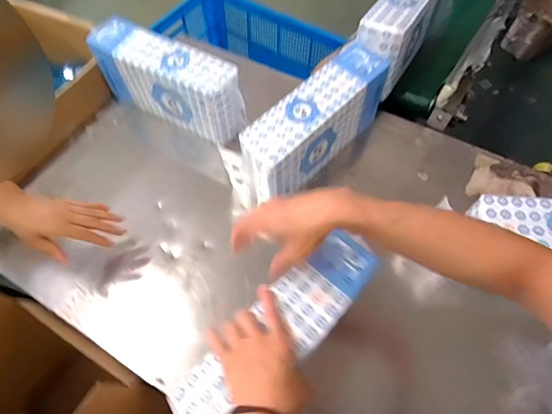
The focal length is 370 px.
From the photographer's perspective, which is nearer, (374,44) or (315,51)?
(374,44)

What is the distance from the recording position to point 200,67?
72.4 centimetres

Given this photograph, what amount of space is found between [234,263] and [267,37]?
1548 millimetres

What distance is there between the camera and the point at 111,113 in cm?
86.5

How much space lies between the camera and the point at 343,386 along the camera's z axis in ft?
2.820

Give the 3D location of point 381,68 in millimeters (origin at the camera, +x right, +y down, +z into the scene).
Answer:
(203, -268, 722)

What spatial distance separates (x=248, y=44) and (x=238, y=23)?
11.7 cm

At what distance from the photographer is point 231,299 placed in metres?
0.694

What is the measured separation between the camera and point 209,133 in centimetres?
81.2

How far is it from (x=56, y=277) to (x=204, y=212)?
0.416 m

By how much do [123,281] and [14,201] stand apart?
0.740ft

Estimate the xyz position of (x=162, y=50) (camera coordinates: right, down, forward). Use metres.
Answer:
(-0.236, -0.325, 0.757)

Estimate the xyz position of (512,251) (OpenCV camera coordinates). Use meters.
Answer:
(0.231, 0.043, 0.370)

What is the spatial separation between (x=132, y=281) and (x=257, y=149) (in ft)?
1.109

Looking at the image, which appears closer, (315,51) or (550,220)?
(550,220)

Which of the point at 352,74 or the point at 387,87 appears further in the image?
the point at 387,87

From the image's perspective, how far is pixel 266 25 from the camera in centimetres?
185.1

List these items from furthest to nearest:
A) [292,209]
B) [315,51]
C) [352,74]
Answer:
1. [315,51]
2. [352,74]
3. [292,209]

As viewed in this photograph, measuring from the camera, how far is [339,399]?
33.61 inches

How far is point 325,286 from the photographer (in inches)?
19.98

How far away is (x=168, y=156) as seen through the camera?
3.124 ft

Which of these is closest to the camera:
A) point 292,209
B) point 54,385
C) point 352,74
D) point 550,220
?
point 292,209

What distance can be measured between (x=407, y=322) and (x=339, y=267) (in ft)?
1.301
